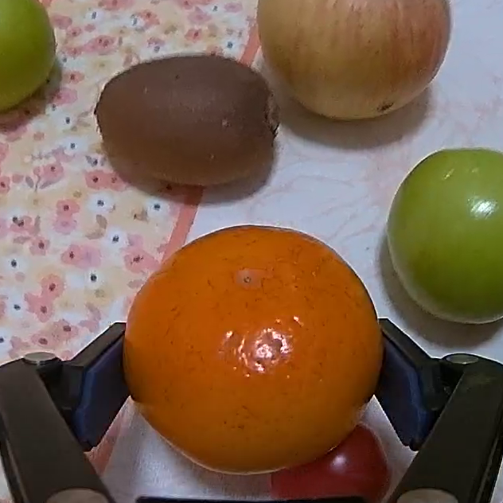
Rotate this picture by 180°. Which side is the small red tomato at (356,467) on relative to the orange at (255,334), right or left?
Left.

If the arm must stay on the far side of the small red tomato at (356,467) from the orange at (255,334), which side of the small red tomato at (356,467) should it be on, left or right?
Right.

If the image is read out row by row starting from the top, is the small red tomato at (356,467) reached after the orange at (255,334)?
Yes.

